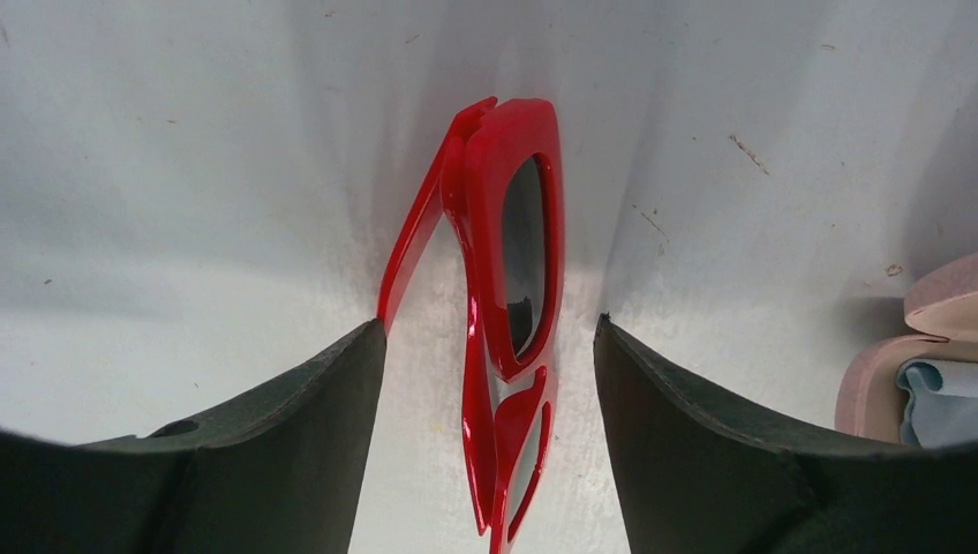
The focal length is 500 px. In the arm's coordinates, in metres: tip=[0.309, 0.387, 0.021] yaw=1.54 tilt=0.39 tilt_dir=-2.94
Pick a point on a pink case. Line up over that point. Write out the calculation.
Pink case: pixel (942, 297)
Where the gripper would land: (490, 318)
Gap right in the picture: about 0.108 m
Gap up in the picture: about 0.028 m
Picture right, in the arm's axes = (cos(yaw), sin(yaw)) = (cos(1.54), sin(1.54)) = (0.031, 1.000)
Picture up, in the arm's axes = (-sin(yaw), cos(yaw)) = (-1.000, 0.031)
Move = gap right * picture right + gap up * picture up = 0.108 * (0.031, 1.000) + 0.028 * (-1.000, 0.031) = (-0.025, 0.109) m
Goal = tip + move = (0.309, 0.387) + (-0.025, 0.109) = (0.284, 0.496) m
Length of the move = sqrt((-0.025)^2 + 0.109^2) = 0.112 m
Lined up before the move (within 0.02 m)? 0.112 >= 0.02, so no
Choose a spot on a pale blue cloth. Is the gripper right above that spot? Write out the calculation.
Pale blue cloth: pixel (939, 381)
Where the gripper would land: (490, 318)
Gap right in the picture: about 0.125 m
Gap up in the picture: about -0.002 m
Picture right, in the arm's axes = (cos(yaw), sin(yaw)) = (cos(1.54), sin(1.54)) = (0.031, 1.000)
Picture up, in the arm's axes = (-sin(yaw), cos(yaw)) = (-1.000, 0.031)
Move = gap right * picture right + gap up * picture up = 0.125 * (0.031, 1.000) + (-0.002) * (-1.000, 0.031) = (0.006, 0.125) m
Goal = tip + move = (0.309, 0.387) + (0.006, 0.125) = (0.315, 0.512) m
Length of the move = sqrt(0.006^2 + 0.125^2) = 0.125 m
Lined up (within 0.02 m)? 0.125 >= 0.02, so no
